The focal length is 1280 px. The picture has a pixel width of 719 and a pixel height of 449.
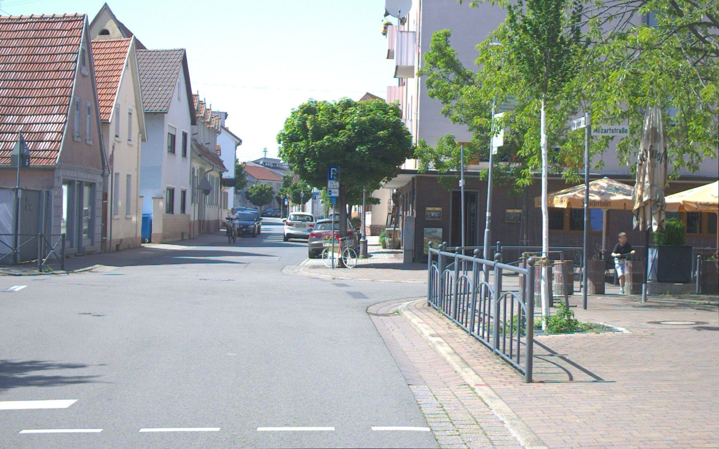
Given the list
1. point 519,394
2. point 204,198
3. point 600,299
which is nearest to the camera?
point 519,394

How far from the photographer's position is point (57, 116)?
3858cm

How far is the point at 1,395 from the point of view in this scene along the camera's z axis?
10.5m

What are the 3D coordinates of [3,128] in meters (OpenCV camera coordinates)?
(-10.66, -2.74, 38.74)

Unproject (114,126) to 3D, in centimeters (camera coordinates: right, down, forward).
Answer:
(-843, -322, 4455)

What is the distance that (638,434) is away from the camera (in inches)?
330

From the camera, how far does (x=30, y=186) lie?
33366mm

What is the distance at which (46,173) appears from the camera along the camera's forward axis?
1483 inches

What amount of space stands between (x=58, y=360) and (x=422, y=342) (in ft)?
14.8

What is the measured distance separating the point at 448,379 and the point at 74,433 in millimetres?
4149

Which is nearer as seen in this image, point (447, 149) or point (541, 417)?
point (541, 417)

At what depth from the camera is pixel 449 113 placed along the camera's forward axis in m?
40.4

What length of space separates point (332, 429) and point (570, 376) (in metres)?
3.35

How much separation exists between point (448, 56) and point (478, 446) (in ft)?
91.6

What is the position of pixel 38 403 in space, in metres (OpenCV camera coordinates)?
(-2.50, 1.43, 10.05)

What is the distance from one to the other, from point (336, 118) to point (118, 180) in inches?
425

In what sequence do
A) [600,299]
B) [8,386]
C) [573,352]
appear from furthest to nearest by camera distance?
[600,299]
[573,352]
[8,386]

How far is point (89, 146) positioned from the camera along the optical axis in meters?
40.1

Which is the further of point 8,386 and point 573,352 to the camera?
point 573,352

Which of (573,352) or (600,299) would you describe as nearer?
(573,352)

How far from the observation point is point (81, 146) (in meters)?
39.0

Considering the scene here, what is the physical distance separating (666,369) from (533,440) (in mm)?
3720

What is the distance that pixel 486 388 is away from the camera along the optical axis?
10657 mm
